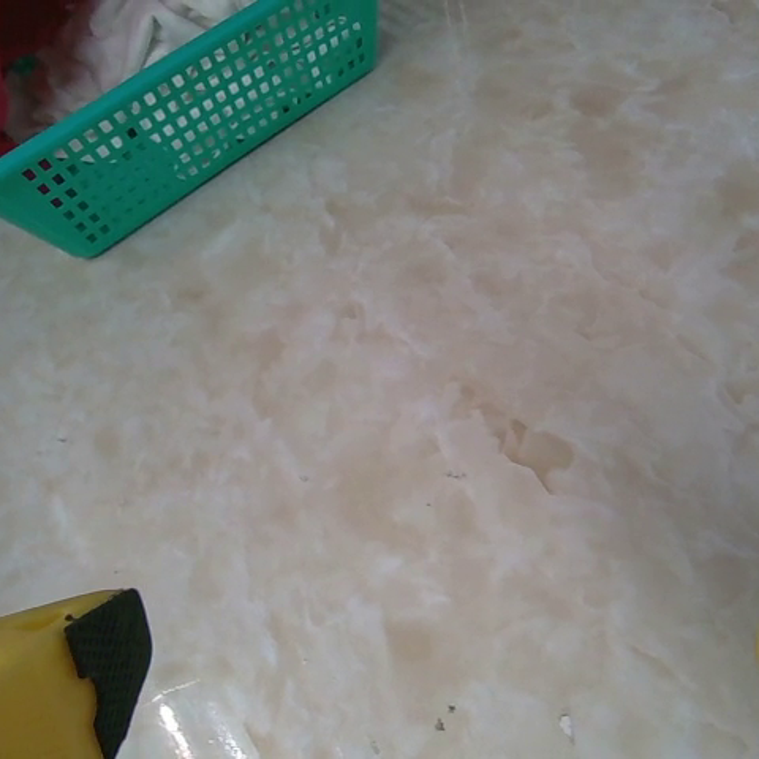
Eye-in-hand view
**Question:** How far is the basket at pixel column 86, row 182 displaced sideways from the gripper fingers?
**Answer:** 23.1 centimeters to the left.

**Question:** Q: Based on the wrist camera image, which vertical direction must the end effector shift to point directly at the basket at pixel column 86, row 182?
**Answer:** It has to go up to point at the basket at pixel column 86, row 182.

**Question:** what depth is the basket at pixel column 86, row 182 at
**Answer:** About 39.2 centimeters.

